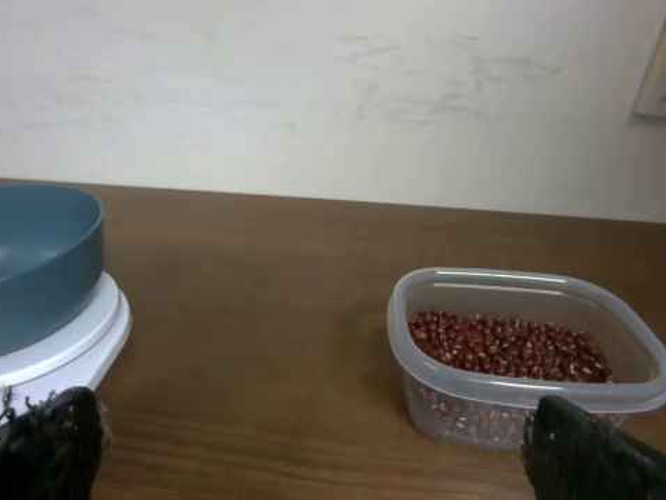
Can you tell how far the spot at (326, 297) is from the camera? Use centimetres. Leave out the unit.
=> 42.6
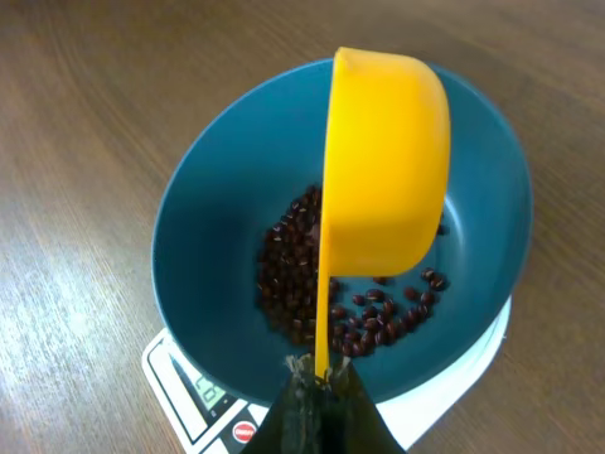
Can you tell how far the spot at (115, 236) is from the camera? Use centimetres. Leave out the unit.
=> 35.4
